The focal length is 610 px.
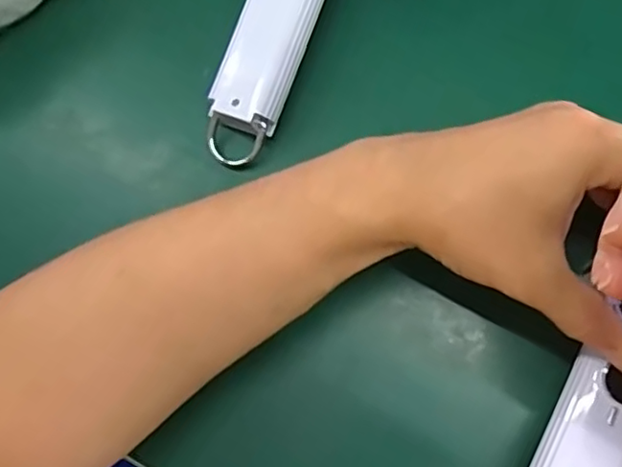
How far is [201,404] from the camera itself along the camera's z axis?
0.323 meters

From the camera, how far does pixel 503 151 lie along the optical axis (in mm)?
240

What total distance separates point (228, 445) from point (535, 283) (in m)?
0.177

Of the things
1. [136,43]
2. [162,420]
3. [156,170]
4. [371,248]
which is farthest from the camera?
[136,43]

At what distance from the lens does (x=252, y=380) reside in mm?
325

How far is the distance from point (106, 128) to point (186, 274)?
0.166 m

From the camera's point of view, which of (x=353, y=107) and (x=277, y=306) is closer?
(x=277, y=306)

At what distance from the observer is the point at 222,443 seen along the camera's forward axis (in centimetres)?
32.7

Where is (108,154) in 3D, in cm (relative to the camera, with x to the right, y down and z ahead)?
(-11.6, -4.7, 37.8)

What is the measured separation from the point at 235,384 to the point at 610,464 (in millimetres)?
181

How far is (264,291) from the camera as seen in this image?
0.900 ft

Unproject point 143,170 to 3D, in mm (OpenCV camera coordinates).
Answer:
(-96, -38, 376)

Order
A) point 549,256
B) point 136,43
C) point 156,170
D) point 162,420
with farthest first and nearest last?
1. point 136,43
2. point 156,170
3. point 162,420
4. point 549,256

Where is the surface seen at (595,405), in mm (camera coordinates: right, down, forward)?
(130, 78, 270)

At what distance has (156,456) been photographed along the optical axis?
0.324 metres

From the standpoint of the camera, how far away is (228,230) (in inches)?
10.46

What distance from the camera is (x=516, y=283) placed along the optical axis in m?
0.248

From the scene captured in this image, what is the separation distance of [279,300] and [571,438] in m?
0.146

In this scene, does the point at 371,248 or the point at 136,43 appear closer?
the point at 371,248

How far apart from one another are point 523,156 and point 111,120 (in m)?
0.263

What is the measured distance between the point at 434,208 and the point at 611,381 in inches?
4.66

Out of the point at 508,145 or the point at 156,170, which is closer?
the point at 508,145

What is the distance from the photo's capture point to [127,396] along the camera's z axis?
0.284 m
